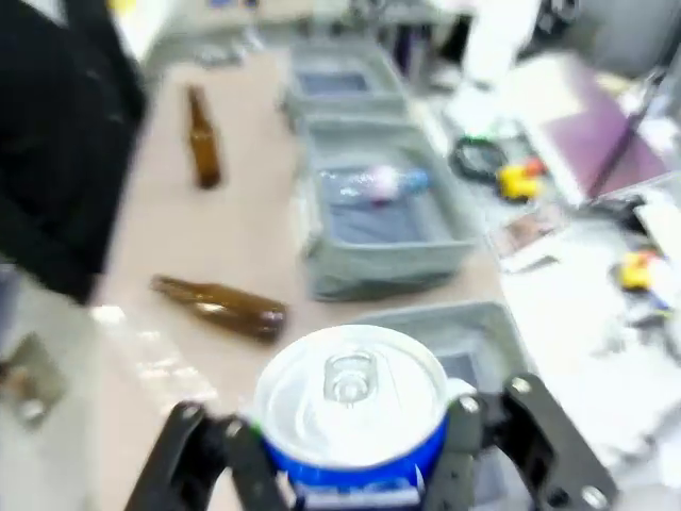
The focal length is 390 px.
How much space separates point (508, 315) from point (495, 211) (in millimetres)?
456

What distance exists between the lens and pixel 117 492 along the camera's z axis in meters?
0.354

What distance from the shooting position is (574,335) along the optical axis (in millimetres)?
663

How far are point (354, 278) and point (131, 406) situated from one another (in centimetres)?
33.6

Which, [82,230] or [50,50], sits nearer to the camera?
[50,50]

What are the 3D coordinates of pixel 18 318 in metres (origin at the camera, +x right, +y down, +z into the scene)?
(-1.510, 0.268, 1.332)

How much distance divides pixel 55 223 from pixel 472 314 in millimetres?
712

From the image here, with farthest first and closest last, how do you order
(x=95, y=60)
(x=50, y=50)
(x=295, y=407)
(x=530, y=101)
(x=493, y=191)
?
(x=530, y=101)
(x=493, y=191)
(x=95, y=60)
(x=50, y=50)
(x=295, y=407)

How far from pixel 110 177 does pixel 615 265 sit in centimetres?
112.8

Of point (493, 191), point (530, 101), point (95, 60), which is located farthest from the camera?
point (530, 101)

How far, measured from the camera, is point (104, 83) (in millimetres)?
608

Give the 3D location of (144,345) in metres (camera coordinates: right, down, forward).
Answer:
(-0.268, 0.114, 0.468)

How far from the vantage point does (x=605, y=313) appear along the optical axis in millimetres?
689

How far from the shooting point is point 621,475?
0.491 m

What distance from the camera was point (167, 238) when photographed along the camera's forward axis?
0.571 metres

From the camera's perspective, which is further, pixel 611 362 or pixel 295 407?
pixel 611 362

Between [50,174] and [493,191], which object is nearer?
[50,174]

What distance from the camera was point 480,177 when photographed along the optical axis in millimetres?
882

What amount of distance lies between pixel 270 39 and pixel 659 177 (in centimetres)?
187.5

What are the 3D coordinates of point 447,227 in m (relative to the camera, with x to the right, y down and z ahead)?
(0.165, -0.053, 0.589)

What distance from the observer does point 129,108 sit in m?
0.726

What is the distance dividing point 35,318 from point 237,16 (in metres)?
1.715

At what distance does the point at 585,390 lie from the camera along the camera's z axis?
1.899ft
